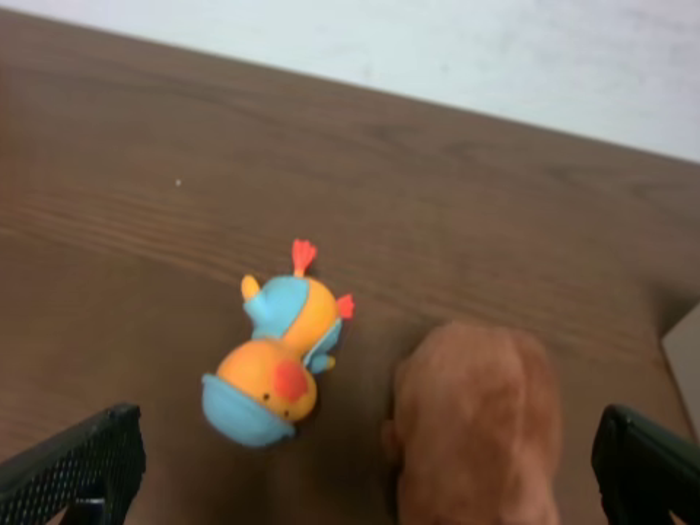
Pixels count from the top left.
Seen from the camera, the spot at pixel 686,201 lies at a depth of 50.2 centimetres.
The camera is separated from the spot at pixel 661,140 by 55.3 centimetres.
From the viewpoint of this photo, the spot at pixel 305,59 is 56.1 centimetres away.
From the spot at pixel 356,381 to the spot at pixel 686,201 it is 44.1 centimetres.
The distance from the camera to the spot at pixel 196,35 comes out to 56.9 centimetres.
The z-distance from the camera to the spot at pixel 409,218 is 41.2 centimetres.
